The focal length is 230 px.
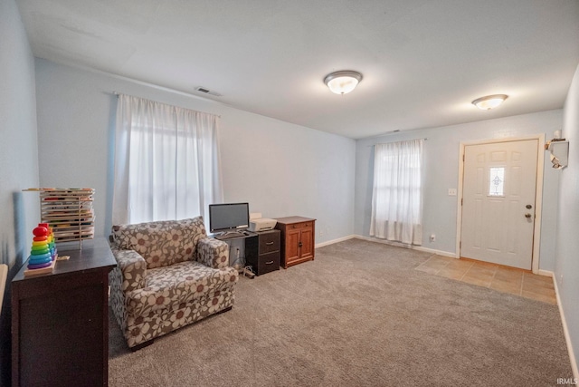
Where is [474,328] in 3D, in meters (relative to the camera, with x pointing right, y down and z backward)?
(1.74, 1.27, -2.21)

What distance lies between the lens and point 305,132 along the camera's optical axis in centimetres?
471

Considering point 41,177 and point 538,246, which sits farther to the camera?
point 538,246

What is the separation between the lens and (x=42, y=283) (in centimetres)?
120

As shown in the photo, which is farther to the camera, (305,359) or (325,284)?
(325,284)

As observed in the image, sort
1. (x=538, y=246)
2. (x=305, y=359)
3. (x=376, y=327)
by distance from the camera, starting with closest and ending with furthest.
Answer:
(x=305, y=359)
(x=376, y=327)
(x=538, y=246)

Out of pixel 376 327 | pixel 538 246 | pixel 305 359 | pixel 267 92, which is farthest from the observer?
pixel 538 246

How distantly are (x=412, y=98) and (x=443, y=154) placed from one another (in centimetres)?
205

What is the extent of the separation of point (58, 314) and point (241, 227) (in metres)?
2.26

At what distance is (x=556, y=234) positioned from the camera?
3.32m

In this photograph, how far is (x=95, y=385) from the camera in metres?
1.35

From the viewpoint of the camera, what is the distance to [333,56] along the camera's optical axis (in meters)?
2.10

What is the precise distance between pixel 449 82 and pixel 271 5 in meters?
2.13

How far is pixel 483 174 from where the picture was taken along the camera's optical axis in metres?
4.11

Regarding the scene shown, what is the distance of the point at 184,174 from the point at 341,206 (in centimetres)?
367

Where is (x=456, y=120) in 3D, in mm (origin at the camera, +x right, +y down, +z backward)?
(2929, -1270, -4117)

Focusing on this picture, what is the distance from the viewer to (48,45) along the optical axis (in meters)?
2.02

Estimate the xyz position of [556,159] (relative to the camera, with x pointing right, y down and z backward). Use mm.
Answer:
(2962, -381, -2600)

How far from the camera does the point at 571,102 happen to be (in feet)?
8.27

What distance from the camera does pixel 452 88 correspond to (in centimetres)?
273

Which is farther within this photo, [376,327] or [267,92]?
[267,92]

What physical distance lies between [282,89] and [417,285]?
309 centimetres

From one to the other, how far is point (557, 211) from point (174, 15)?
16.7 ft
